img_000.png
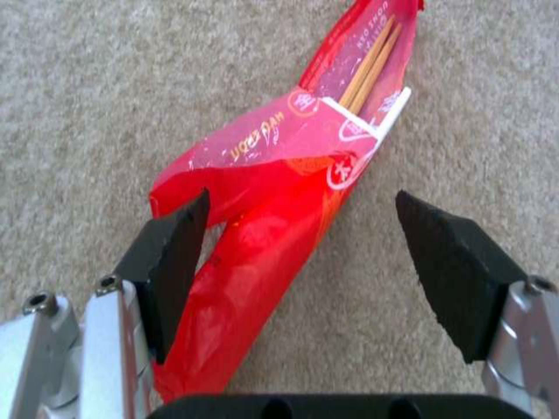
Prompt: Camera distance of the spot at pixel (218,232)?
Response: 15.4 cm

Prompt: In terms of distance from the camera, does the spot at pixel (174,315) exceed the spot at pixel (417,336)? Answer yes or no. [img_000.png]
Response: No

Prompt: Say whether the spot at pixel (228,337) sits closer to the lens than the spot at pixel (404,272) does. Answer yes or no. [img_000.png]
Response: Yes

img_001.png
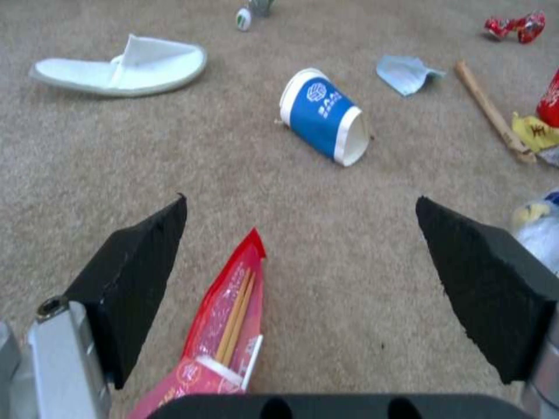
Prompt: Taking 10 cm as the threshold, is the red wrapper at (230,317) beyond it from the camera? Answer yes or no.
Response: Yes

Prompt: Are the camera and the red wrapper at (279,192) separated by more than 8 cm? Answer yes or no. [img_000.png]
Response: Yes

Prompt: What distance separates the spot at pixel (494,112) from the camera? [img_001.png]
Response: 47.8 cm

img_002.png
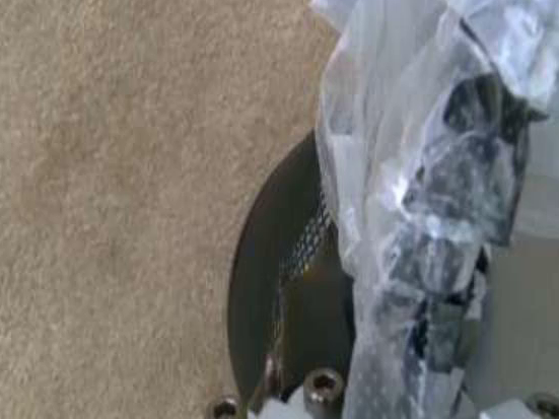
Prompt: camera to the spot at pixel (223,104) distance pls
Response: 39.3 cm

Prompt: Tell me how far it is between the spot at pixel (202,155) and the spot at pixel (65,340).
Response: 14.2 cm

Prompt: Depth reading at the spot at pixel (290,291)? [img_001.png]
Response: 28.4 cm

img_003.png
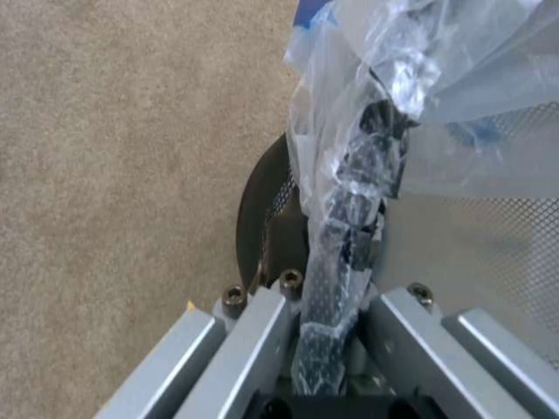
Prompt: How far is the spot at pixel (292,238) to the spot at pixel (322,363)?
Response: 4.2 cm

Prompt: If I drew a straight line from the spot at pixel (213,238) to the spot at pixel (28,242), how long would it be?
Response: 21.8 cm

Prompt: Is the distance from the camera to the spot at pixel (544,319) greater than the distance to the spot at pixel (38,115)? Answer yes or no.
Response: No

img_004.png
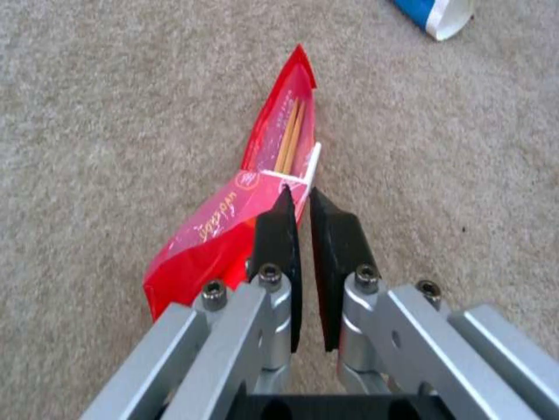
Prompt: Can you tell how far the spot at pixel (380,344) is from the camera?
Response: 8.1 cm

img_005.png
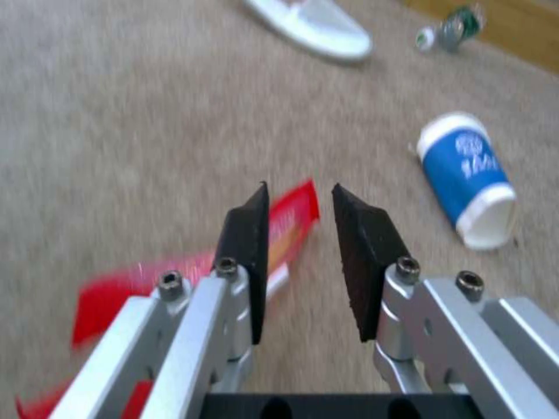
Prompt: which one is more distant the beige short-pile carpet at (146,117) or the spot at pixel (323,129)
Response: The spot at pixel (323,129)

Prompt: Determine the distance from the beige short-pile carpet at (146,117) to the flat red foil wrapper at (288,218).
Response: 19.8 cm

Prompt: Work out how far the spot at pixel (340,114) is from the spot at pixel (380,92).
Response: 10.7 cm

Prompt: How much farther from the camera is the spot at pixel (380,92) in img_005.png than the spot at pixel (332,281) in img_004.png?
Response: 37.1 cm

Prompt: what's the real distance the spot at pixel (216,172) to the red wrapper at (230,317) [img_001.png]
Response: 18.0 cm

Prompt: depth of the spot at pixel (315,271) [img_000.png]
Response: 15.6 cm

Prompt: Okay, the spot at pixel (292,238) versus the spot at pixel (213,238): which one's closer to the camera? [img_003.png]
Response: The spot at pixel (292,238)

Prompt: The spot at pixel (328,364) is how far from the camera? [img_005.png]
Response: 22.3 cm

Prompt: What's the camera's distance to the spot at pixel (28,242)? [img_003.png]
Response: 33.4 cm

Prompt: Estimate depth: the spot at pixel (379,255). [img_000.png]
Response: 16.0 cm

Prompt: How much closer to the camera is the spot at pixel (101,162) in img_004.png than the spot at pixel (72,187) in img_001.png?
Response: 12.2 cm

